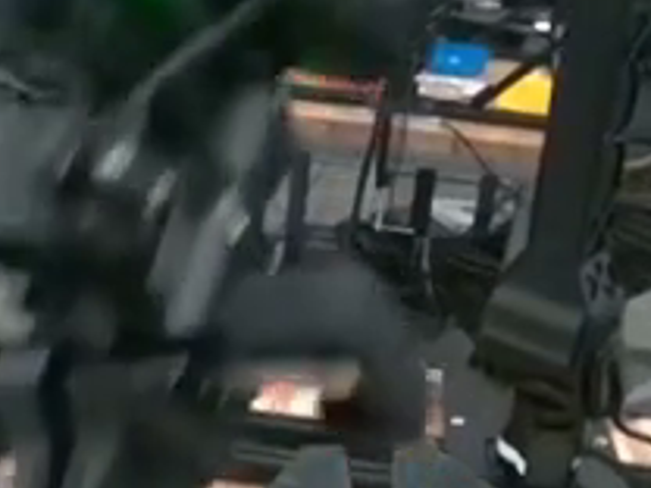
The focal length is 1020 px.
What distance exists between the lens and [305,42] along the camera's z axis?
0.367 m

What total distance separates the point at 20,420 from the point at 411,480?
21.3 centimetres

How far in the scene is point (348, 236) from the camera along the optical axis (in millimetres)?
2669

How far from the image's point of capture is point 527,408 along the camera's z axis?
0.665 metres

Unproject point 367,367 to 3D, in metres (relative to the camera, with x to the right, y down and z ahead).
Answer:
(0.011, 0.034, 0.279)

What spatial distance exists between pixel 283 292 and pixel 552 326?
377mm

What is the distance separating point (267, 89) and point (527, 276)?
0.995 ft

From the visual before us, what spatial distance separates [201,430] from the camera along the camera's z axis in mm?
298

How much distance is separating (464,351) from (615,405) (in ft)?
0.344

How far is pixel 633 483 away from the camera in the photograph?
0.679 meters

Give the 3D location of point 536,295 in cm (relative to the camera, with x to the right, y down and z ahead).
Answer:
(12.8, 3.2, 62.4)

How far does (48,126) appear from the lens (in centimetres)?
28.1

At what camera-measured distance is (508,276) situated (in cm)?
63.1

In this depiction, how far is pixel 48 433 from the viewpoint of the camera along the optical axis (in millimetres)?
280

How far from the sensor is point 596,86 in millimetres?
575

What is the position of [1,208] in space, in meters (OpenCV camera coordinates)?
(-0.087, -0.009, 0.269)

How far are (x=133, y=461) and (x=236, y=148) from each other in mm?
116
